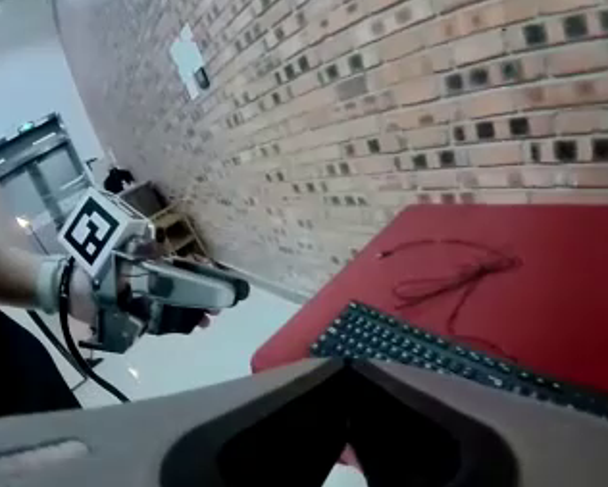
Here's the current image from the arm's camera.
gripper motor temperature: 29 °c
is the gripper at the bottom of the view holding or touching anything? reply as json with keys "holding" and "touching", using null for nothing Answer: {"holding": null, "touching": null}
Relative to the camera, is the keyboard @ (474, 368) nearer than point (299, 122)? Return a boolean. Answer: True
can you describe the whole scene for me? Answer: the view is tilted, with a red table on the right that has a black keyboard and a loosely bundled thin cable on it. a long brick wall runs behind it, and on the left someone's arm is by a grey device with a black and white square marker. there's a door further back, and the camera's own gripper jaws fill the bottom of the view.
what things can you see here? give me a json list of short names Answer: ["red table", "black keyboard", "thin cable", "brick wall", "hand-held device with a square black and white marker", "person's arm", "gripper jaws", "door"]
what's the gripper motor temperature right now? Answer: 29 °c
